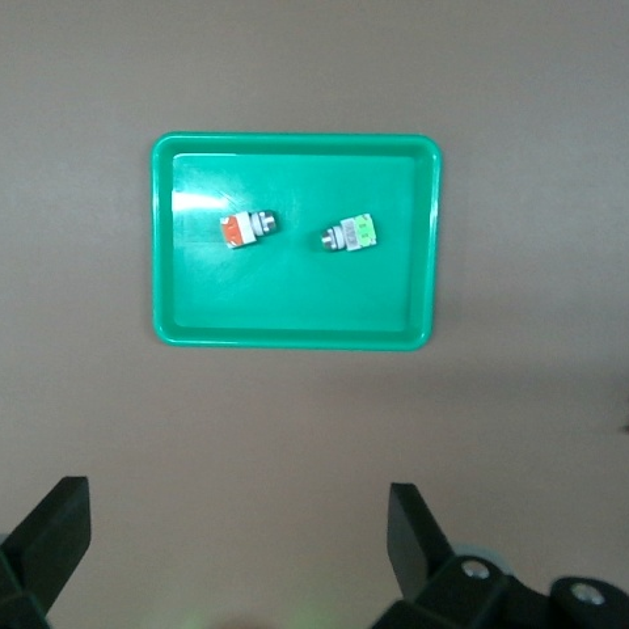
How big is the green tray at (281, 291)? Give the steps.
Actual size ≈ 33.5 cm
Edges: (154, 239), (435, 243)
Size in the image = √((435 - 154)² + (243 - 239)²) = 281 px
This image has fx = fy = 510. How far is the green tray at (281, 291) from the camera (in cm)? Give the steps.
Distance = focal length × actual size / size in the image = 510 × 33.5 / 281 = 60.8 cm
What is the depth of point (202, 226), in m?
0.626
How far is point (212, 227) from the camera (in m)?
0.626
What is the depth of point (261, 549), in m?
0.688
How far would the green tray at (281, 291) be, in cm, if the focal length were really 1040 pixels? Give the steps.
Distance = focal length × actual size / size in the image = 1040 × 33.5 / 281 = 124.0 cm
